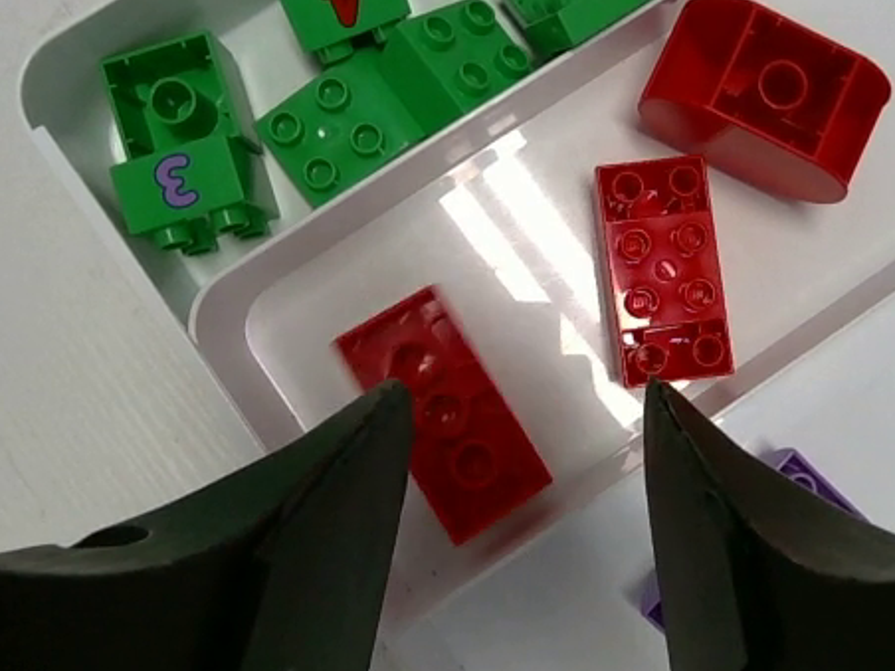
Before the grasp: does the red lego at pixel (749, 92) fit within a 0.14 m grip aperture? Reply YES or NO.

YES.

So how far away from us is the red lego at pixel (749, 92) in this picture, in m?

0.203 m.

